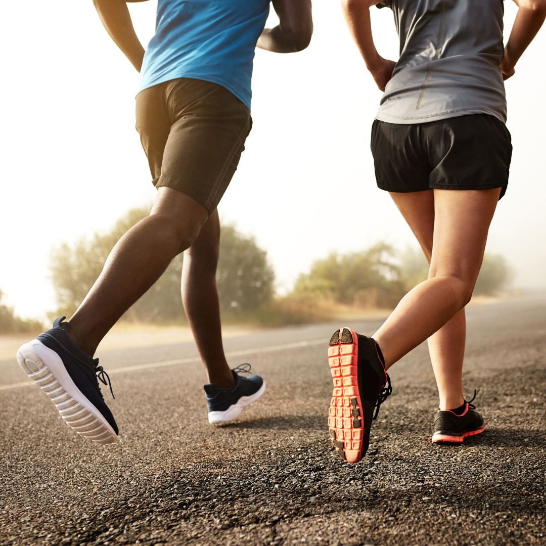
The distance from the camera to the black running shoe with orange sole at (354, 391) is 1.7m.
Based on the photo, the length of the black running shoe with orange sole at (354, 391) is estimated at 0.3m.
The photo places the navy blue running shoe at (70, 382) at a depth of 1.7m.
